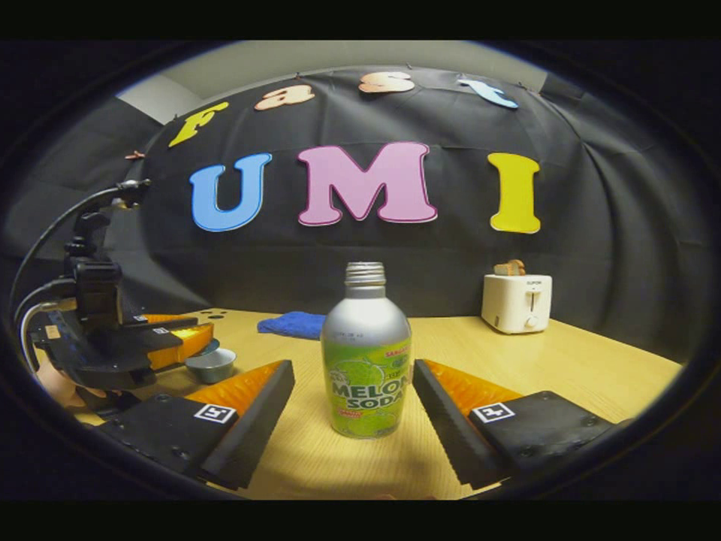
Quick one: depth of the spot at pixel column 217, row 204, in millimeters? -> 636 millimetres.
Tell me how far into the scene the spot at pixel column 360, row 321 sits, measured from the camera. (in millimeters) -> 156 millimetres.
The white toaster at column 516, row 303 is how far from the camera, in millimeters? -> 427 millimetres.
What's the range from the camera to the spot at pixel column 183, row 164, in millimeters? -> 637 millimetres.
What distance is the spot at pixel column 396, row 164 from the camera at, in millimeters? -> 585 millimetres.
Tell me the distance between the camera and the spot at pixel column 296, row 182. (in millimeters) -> 621 millimetres.
